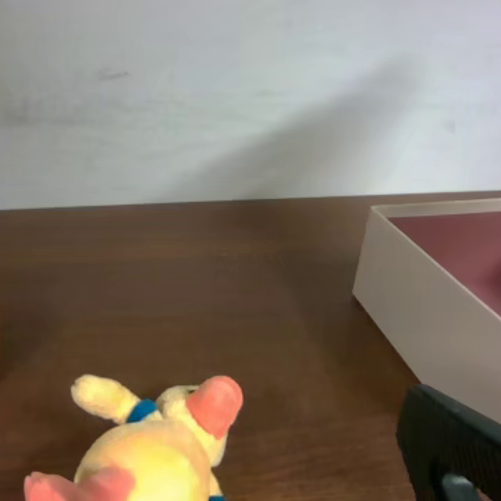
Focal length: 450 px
To land the fingertips on the plush @ (149, 461), translate the gripper 17 millimeters to the left, 103 millimeters down and 70 millimeters forward.
